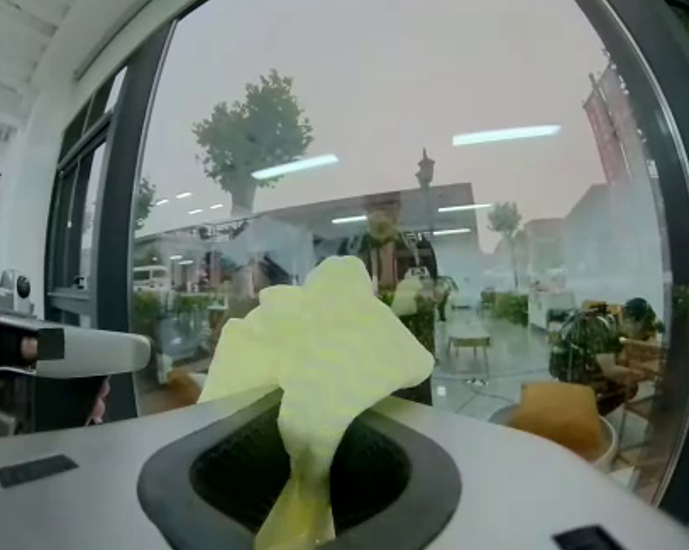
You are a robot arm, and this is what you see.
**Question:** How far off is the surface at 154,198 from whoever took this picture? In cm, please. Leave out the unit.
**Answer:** 76.7

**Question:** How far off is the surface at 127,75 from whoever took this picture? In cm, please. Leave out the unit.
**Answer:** 63.9

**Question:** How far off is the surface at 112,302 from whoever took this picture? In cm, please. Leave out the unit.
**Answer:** 67.5

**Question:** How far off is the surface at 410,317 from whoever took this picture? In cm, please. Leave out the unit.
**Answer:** 56.0

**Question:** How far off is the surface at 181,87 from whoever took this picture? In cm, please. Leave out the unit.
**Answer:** 75.0

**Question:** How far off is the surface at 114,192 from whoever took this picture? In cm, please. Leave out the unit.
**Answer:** 67.2

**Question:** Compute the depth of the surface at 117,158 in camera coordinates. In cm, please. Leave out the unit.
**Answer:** 67.0

